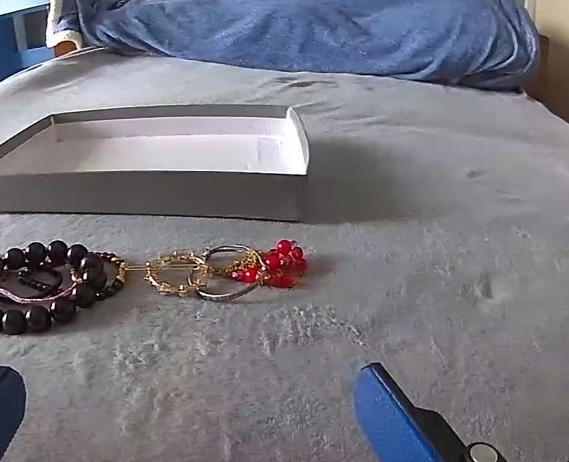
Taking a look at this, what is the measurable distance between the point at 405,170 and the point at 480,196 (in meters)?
0.085

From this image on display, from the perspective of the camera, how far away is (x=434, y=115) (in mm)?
644

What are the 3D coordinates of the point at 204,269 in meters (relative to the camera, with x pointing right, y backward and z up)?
(-0.048, -0.243, -0.023)

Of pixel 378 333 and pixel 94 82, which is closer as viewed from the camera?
pixel 378 333

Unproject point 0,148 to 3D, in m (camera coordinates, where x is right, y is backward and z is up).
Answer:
(-0.280, -0.337, 0.091)

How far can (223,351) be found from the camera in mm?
192

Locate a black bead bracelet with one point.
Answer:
[31,315]

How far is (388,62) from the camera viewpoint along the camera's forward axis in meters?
0.959

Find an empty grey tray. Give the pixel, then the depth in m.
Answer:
(138,202), 0.291 m

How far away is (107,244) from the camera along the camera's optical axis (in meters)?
0.265

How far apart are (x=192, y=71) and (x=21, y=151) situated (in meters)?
0.543

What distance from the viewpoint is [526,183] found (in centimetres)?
42.4

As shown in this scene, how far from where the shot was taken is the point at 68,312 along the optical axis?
193 millimetres

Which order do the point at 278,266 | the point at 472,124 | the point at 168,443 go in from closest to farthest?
the point at 168,443 → the point at 278,266 → the point at 472,124

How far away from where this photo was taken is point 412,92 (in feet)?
2.591

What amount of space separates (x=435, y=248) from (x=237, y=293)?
0.509 feet

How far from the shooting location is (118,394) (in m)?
0.160

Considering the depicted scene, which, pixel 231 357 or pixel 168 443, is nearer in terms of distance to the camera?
pixel 168 443

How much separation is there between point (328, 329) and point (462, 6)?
103.7 centimetres
